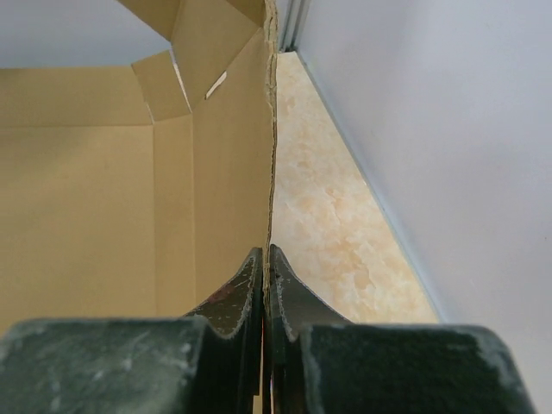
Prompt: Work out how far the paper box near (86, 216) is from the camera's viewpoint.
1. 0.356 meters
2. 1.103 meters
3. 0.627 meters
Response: 1. 0.356 meters

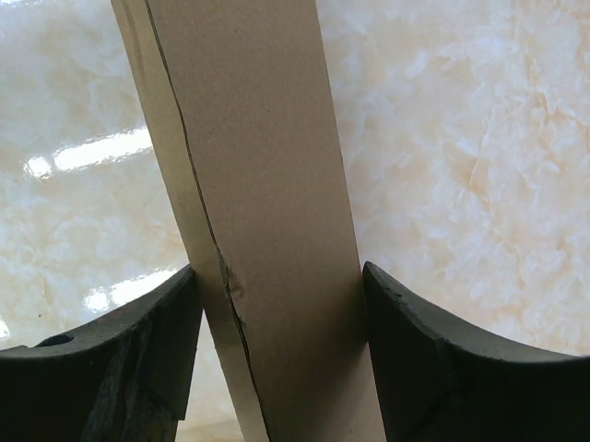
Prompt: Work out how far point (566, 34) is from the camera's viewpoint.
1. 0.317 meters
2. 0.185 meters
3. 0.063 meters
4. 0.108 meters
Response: 1. 0.317 meters

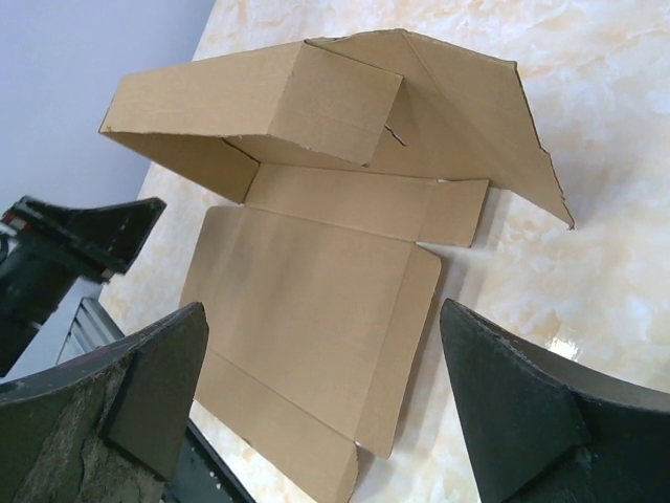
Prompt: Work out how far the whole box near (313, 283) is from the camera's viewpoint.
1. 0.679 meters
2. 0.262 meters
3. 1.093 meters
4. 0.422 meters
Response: 4. 0.422 meters

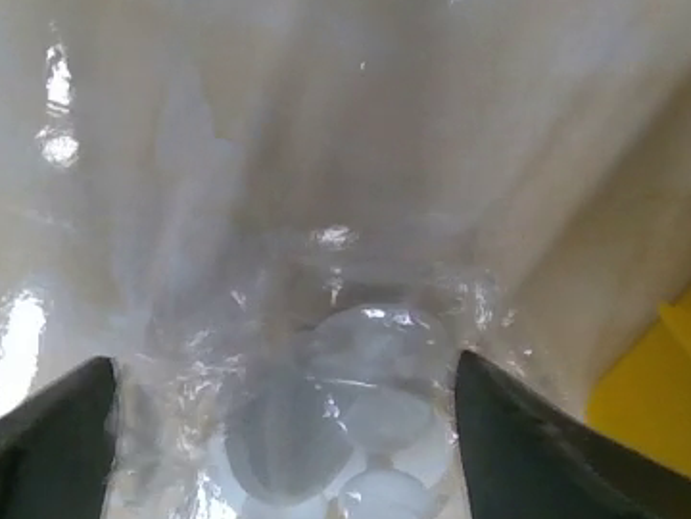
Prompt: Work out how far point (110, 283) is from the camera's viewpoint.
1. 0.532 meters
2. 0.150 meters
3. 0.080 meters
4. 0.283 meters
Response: 2. 0.150 meters

